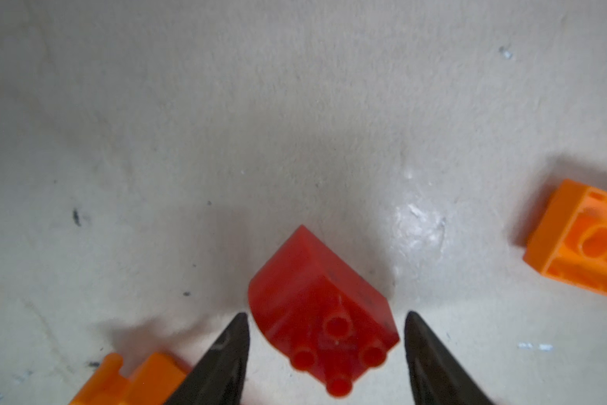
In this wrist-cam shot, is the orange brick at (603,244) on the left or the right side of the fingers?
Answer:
right
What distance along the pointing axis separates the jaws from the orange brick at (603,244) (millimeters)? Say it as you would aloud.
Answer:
nine millimetres
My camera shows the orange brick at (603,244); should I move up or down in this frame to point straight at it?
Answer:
up
